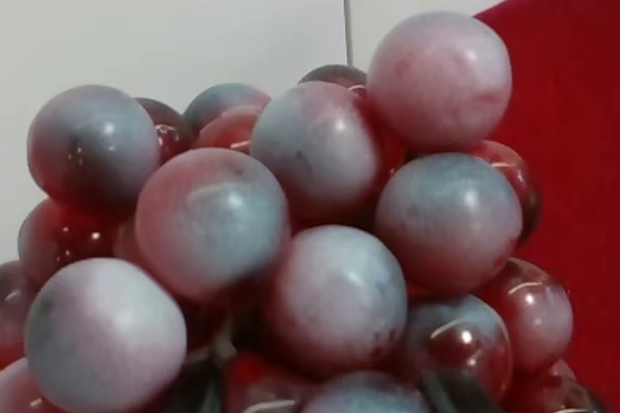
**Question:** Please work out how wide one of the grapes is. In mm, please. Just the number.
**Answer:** 16

